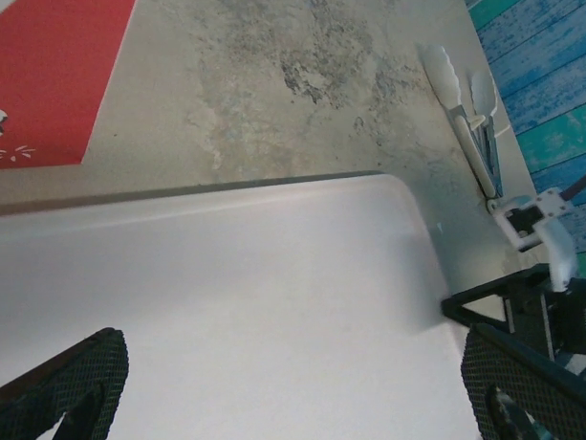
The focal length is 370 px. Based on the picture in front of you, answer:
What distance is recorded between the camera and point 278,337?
0.255 metres

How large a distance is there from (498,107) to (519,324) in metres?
0.500

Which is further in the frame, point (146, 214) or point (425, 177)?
point (425, 177)

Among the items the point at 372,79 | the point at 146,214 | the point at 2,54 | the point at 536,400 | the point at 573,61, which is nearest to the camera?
the point at 536,400

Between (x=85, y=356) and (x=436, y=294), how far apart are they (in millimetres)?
359

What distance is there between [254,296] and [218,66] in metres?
0.180

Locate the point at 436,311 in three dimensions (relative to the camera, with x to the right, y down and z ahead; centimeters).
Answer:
(14.3, 9.1, 37.1)

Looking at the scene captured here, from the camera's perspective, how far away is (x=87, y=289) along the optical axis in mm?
195

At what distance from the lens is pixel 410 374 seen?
1.057 feet

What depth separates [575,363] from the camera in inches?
21.01

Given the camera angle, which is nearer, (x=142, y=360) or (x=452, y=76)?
(x=142, y=360)

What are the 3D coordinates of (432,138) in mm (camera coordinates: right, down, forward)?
(177, -104, 471)

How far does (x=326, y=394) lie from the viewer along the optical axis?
26.4 centimetres

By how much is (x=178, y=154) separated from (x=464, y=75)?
538 mm

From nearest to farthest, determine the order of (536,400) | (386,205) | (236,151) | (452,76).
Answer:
(536,400) → (236,151) → (386,205) → (452,76)

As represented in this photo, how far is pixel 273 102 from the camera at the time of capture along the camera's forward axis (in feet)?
1.046

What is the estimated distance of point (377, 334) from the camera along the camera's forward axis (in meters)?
0.312

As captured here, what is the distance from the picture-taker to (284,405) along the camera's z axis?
24.3 cm

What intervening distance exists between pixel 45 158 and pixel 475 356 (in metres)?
0.208

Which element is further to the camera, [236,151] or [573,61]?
[573,61]

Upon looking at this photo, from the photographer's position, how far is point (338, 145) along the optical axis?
354 mm

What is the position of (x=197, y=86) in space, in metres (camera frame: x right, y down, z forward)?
(-0.071, -0.099, 0.276)

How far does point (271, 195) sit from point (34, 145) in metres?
0.155
